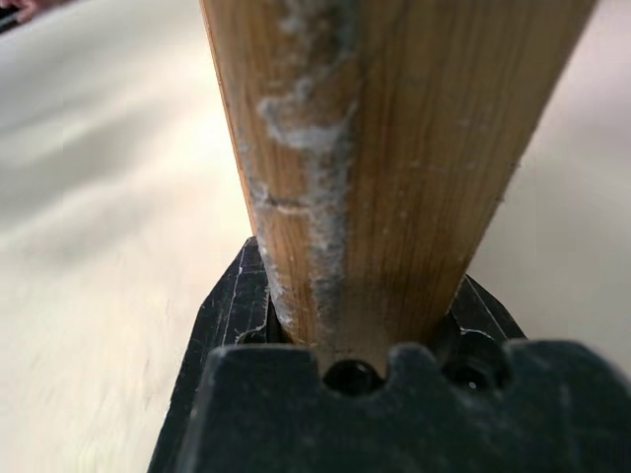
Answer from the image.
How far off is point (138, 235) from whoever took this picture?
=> about 20.0 cm
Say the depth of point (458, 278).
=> about 6.3 cm
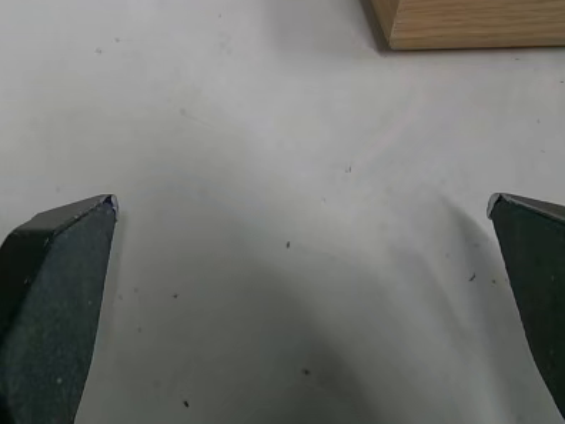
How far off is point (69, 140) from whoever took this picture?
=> about 12.9 cm
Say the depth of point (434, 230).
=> about 11.8 cm
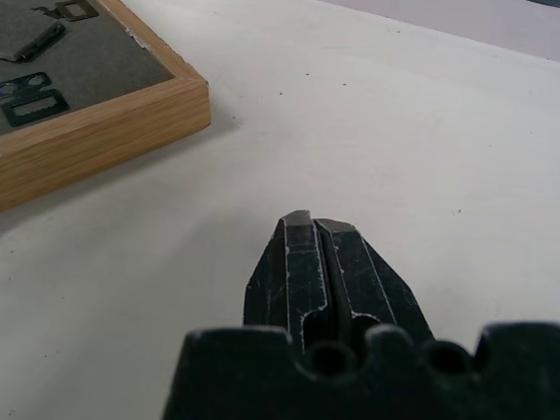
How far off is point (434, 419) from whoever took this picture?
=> about 4.8 cm
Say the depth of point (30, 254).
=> about 13.1 cm
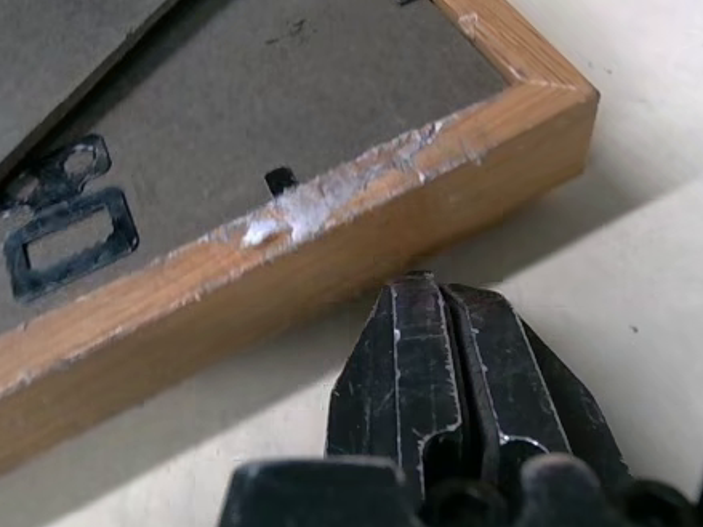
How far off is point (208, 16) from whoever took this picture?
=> about 15.3 cm
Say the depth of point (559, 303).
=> about 11.2 cm
